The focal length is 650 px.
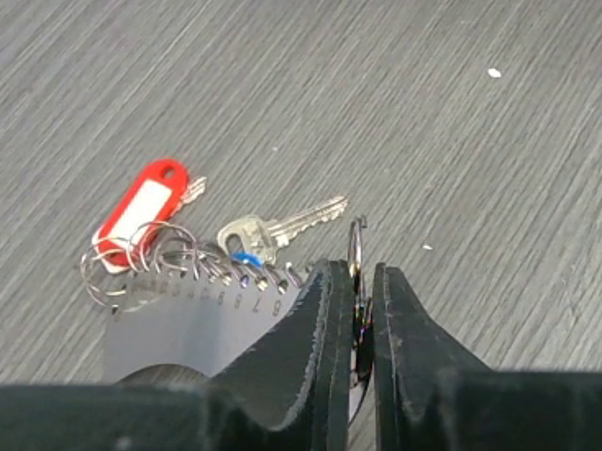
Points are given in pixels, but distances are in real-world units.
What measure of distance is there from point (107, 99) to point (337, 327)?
23.5 centimetres

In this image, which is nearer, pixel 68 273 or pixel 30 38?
pixel 68 273

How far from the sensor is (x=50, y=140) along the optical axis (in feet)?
1.004

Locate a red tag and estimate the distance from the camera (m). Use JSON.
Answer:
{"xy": [145, 209], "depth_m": 0.270}

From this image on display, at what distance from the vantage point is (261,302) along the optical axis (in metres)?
0.239

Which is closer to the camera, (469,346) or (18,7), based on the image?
(469,346)

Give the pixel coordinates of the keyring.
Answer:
(186, 269)

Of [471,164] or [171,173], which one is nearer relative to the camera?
[471,164]

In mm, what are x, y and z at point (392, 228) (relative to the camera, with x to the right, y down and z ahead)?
(35, 1, 241)

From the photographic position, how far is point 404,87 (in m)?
0.264

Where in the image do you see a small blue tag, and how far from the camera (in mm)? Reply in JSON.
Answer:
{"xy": [248, 259], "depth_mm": 251}

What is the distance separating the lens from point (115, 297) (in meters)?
0.263

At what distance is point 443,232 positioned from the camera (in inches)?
9.26

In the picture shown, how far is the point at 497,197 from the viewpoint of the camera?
0.234m

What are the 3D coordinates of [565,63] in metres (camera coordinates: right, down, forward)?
(0.107, -0.066, 0.248)

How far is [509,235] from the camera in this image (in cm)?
22.8

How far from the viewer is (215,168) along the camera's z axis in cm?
27.5

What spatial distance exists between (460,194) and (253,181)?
3.32 inches

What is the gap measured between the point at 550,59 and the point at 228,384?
8.64 inches
